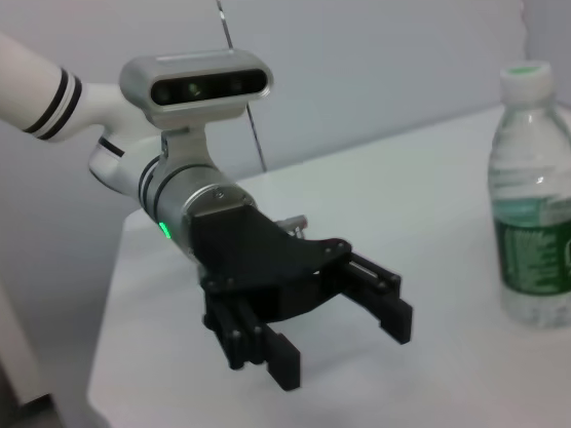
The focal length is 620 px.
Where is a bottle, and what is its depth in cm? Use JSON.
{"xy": [539, 202], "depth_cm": 40.0}
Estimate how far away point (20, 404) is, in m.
1.783
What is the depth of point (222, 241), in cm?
35.6
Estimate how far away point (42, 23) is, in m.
0.759
